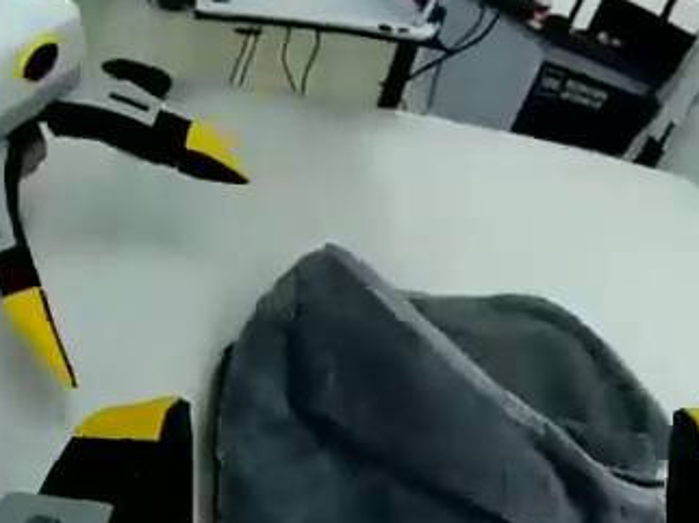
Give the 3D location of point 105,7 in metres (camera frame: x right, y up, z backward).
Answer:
(-1.844, 1.709, -2.588)

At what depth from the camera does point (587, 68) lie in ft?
6.237

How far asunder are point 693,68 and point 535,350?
7.873 ft

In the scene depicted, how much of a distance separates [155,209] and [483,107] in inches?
87.04

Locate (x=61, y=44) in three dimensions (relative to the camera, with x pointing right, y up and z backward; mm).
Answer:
(-144, 96, -172)

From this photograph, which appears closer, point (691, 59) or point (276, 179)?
point (276, 179)

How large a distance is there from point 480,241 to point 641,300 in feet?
0.649

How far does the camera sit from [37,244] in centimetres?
27.5

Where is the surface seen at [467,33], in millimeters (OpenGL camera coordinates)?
(644, 1282, -2294)

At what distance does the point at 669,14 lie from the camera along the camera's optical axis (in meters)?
2.586

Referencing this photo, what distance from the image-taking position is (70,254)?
0.279 meters

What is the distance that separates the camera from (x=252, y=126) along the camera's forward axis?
18.21 inches

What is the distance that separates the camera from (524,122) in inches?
81.53

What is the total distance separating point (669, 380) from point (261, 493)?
0.365 m

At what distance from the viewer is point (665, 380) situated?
1.100 ft

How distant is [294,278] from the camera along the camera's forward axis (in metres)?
0.226

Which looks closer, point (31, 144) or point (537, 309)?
point (31, 144)

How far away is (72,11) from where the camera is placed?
6.67 inches

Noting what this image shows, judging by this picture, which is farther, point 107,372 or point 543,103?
point 543,103

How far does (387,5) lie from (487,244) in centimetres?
31.5

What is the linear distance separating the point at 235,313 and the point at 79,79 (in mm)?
174

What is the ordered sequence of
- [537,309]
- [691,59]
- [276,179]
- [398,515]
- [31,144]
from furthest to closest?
[691,59]
[276,179]
[537,309]
[31,144]
[398,515]

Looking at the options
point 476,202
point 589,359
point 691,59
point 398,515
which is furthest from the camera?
point 691,59
